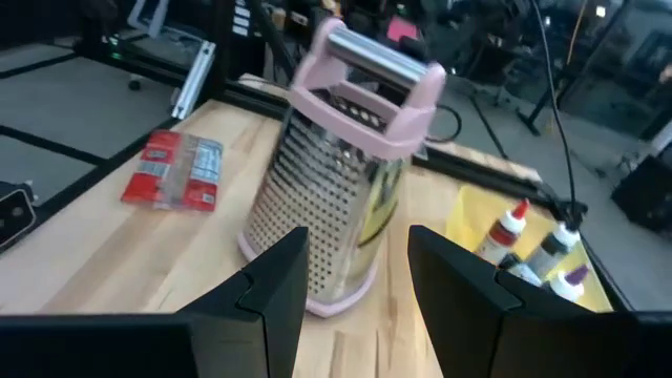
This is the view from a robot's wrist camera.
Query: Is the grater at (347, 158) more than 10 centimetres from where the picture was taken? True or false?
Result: True
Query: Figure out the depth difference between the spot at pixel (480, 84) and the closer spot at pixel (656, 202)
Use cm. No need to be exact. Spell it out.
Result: One hundred eighty centimetres
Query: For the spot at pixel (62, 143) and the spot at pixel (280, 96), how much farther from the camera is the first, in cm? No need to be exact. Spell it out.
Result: Ninety-seven centimetres
